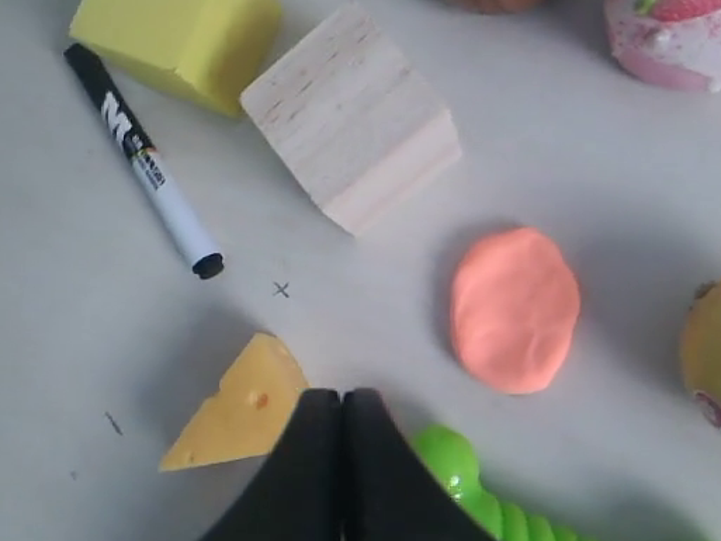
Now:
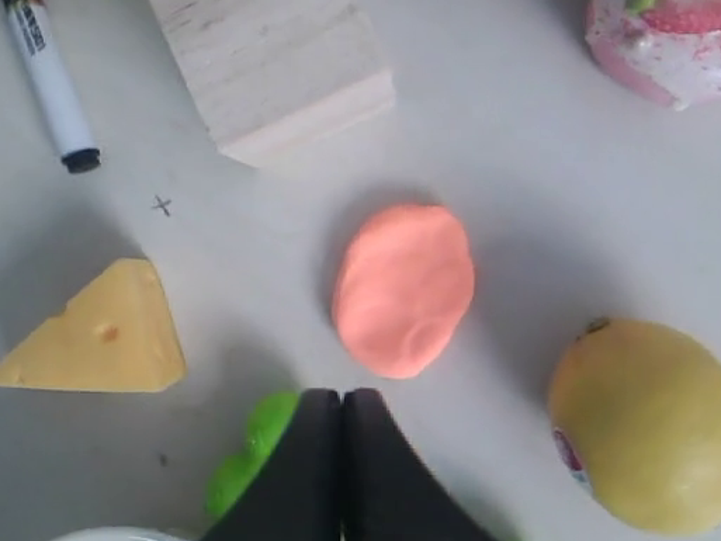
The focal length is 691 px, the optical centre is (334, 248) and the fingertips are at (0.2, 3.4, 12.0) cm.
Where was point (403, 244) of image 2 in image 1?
[502, 268]
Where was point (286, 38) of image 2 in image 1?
[357, 108]
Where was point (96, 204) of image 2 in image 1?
[226, 301]
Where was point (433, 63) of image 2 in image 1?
[486, 113]
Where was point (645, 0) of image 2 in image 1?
out of view
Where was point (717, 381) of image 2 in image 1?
out of view
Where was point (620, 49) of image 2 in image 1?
[643, 50]
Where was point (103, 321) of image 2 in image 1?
[253, 390]
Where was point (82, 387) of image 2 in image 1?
[244, 453]
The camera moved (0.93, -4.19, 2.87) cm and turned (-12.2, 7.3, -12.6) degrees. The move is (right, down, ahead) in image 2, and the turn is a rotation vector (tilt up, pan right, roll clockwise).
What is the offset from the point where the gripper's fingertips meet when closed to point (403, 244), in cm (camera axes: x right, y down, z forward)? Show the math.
In image 1: (502, 268)
Lens distortion: small
Corrected for the turn = (502, 268) rotated by (12.2, -7.3, 12.6) degrees = (421, 148)
Disparity in y = 148 - 244 = -96 px
Pixels from centre = 148 - 248 = -100 px
Depth = (focal length · move down - pixels from centre · move ahead) / disparity = (691 · (-4.19) - (-100) · 2.87) / (-96) = (-2895.29 - (-287)) / (-96) = -2608.29 / (-96) = 27.2 cm
Right of the camera = (x - centre x) · depth / focal length = (403 - 334) · 27.2 / 691 = 2.7 cm
Down from the camera = (y - centre y) · depth / focal length = (244 - 248) · 27.2 / 691 = -0.2 cm
Offset = (right, down, depth) - fingertips = (2.7, -0.2, 27.2) - (0.2, 3.4, 12.0) = (2.5, -3.6, 15.2) cm
Between the fingers? no
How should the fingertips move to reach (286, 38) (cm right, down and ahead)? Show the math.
In image 1: (357, 108)
Lens distortion: small
Corrected for the turn = (357, 108) rotated by (12.2, -7.3, 12.6) degrees = (317, -55)
Disparity in y = -55 - 38 = -93 px
Pixels from centre = -55 - 248 = -303 px
Depth = (focal length · move down - pixels from centre · move ahead) / disparity = (691 · (-4.19) - (-303) · 2.87) / (-93) = (-2895.29 - (-869.61)) / (-93) = -2025.68 / (-93) = 21.8 cm
Right of the camera = (x - centre x) · depth / focal length = (286 - 334) · 21.8 / 691 = -1.5 cm
Down from the camera = (y - centre y) · depth / focal length = (38 - 248) · 21.8 / 691 = -6.6 cm
Offset = (right, down, depth) - fingertips = (-1.5, -6.6, 21.8) - (0.2, 3.4, 12.0) = (-1.7, -10.0, 9.8) cm
Between the fingers? no
